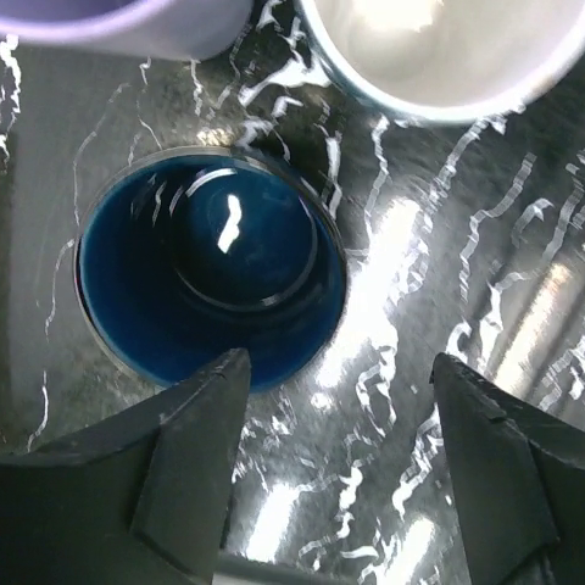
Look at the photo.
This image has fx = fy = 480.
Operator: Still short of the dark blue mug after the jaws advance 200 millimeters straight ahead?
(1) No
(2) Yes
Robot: 1
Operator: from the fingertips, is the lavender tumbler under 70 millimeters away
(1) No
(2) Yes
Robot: 1
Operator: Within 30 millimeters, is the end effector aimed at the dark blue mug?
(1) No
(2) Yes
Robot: 1
